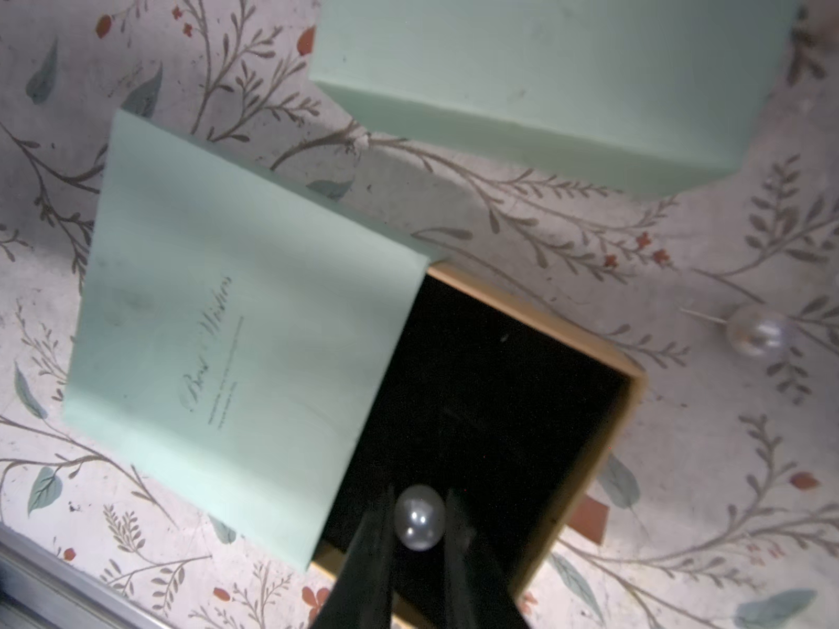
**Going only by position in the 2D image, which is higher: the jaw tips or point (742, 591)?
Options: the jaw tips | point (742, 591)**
the jaw tips

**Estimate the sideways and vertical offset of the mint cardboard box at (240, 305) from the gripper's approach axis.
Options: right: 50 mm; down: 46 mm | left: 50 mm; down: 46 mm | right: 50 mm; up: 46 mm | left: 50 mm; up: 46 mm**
left: 50 mm; up: 46 mm

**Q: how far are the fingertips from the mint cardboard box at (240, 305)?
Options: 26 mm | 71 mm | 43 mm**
71 mm

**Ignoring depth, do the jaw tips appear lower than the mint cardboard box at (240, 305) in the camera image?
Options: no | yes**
yes

